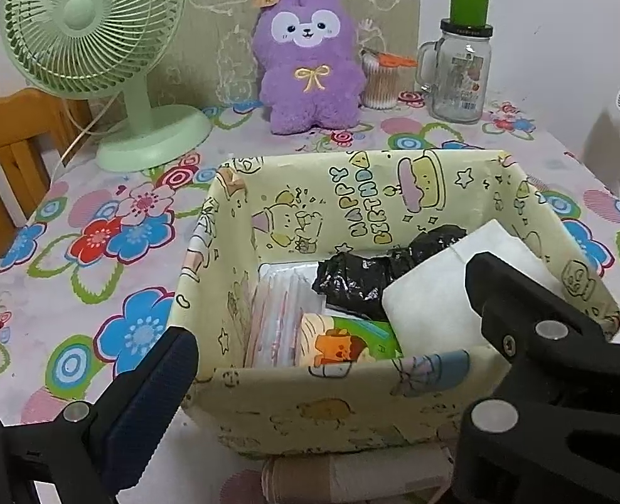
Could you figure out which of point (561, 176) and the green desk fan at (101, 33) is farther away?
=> Point (561, 176).
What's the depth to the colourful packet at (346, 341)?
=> 20.2 centimeters.
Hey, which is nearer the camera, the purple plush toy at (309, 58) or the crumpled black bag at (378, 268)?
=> The crumpled black bag.
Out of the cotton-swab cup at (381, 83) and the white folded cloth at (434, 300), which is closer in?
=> The white folded cloth.
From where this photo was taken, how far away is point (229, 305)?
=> 20.4 centimeters.
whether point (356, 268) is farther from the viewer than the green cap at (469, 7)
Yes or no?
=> No.
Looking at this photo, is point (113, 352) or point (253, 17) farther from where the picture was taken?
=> Point (253, 17).
